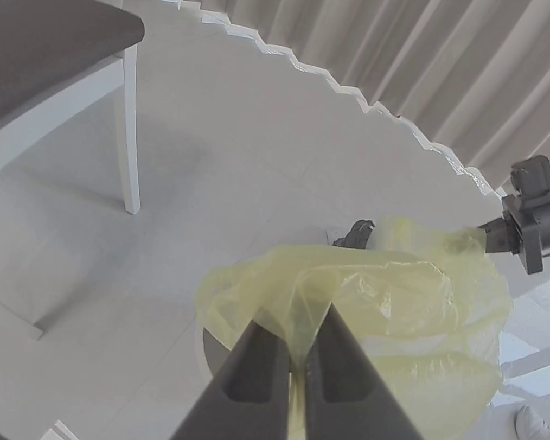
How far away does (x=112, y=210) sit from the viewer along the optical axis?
2.009ft

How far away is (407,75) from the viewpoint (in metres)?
1.101

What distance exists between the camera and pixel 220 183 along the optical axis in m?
0.756

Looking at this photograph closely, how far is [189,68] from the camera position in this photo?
0.988 metres

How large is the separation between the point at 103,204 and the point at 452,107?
1.388 m

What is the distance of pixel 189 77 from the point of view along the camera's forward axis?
37.49 inches

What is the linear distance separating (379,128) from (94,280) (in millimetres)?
1199

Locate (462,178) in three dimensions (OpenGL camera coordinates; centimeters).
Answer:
(91.5, 15.9, -120.3)

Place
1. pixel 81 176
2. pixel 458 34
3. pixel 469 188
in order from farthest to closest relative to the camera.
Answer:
1. pixel 469 188
2. pixel 458 34
3. pixel 81 176

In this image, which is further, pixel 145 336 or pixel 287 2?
pixel 287 2

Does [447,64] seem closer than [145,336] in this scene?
No

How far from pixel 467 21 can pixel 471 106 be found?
1.271 ft

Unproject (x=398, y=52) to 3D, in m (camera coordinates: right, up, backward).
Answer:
(0.548, 0.703, -1.003)

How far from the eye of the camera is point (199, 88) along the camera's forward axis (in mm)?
944

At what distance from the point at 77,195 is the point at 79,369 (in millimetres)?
380

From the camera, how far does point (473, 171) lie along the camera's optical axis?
1.241 meters

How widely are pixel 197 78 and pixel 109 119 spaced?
39.3 cm

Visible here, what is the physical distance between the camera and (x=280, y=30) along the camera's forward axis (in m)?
1.199

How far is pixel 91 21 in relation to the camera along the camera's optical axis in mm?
252

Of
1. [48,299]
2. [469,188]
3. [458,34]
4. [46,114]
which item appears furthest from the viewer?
[469,188]

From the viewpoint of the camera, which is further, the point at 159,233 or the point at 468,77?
the point at 468,77

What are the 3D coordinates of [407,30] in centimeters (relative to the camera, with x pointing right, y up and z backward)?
(56.9, 77.2, -92.2)

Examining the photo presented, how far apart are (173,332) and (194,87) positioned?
81.0 centimetres
